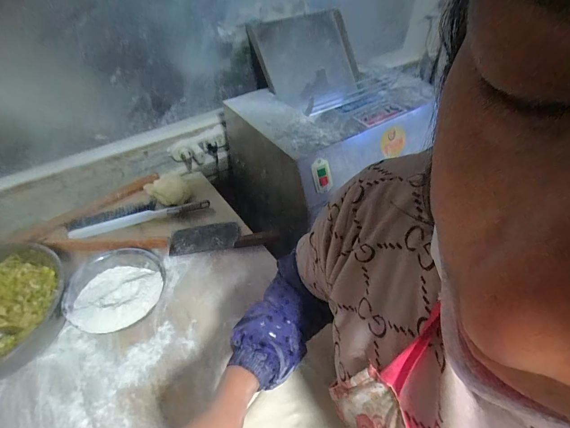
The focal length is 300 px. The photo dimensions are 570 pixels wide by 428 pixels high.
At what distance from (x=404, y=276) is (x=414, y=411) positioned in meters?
0.101

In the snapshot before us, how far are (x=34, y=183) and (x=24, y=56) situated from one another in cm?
28.6

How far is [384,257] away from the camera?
0.263 metres

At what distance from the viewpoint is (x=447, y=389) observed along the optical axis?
209mm

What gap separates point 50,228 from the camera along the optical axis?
30.13 inches

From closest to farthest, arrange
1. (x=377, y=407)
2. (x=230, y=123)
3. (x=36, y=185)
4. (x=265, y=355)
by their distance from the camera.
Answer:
(x=377, y=407) → (x=265, y=355) → (x=36, y=185) → (x=230, y=123)

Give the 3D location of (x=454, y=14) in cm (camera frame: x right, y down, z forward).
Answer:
(74.3, -87.6, 131.0)

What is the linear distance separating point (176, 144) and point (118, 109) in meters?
0.172

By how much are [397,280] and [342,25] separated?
3.449 feet

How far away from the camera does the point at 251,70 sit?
3.021 ft

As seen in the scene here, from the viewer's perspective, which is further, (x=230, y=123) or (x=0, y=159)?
(x=230, y=123)

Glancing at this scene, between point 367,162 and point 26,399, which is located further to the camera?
point 367,162

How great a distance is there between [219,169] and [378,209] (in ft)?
2.669

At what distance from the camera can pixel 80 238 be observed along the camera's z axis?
72.2 centimetres

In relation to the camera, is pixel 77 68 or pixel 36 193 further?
pixel 36 193

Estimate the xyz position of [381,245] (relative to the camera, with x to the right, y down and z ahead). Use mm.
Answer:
(86, 28, 265)

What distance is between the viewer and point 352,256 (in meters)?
0.289

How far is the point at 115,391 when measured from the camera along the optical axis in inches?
21.05

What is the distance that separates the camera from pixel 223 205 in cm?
84.0

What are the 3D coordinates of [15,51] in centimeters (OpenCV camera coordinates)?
(-59.2, -35.6, 65.3)

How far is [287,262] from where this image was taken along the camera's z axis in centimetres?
47.6

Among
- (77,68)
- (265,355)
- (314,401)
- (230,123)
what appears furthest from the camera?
(230,123)

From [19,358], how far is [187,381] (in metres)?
0.318
